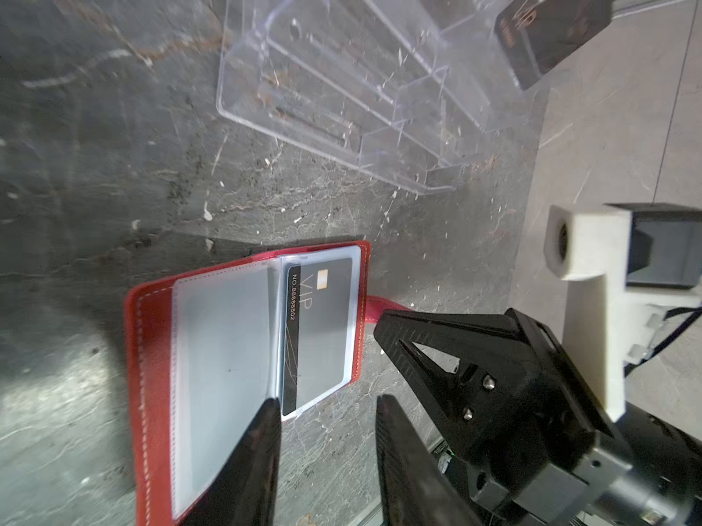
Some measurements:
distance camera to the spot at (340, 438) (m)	0.247
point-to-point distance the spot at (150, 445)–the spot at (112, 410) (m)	0.020
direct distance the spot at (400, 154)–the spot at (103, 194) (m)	0.198
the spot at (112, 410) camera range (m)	0.114
